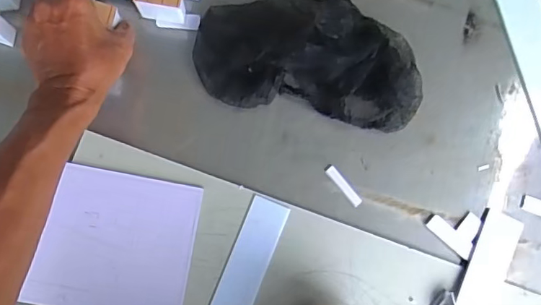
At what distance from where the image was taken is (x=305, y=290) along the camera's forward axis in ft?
1.646

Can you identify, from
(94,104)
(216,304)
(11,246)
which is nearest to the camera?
(11,246)

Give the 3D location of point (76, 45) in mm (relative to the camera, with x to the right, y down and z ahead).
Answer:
(-165, -91, 415)

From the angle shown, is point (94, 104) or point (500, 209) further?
point (500, 209)

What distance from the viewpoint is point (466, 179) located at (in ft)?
1.748

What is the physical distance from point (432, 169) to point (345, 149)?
9.5 cm

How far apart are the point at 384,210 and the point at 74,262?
0.317 m

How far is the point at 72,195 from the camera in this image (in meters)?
0.485

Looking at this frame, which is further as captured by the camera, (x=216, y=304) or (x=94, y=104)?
(x=216, y=304)

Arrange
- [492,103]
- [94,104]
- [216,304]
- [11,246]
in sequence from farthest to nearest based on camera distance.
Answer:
[492,103] → [216,304] → [94,104] → [11,246]

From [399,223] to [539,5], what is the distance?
0.286 metres

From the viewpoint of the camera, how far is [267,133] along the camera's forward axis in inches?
20.64

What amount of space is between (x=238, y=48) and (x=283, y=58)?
0.164 ft

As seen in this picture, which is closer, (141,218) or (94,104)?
(94,104)

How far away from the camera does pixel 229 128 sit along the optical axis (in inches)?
20.92

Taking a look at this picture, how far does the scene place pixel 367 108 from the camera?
1.681ft

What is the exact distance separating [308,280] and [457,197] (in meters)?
0.180

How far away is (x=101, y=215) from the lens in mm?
491

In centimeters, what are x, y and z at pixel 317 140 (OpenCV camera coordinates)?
(4.8, -1.3, 52.6)

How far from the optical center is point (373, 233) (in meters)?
0.518

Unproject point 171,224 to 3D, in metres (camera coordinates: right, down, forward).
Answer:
(-0.101, 0.072, 0.499)

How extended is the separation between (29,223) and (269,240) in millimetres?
234

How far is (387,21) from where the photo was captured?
21.69 inches
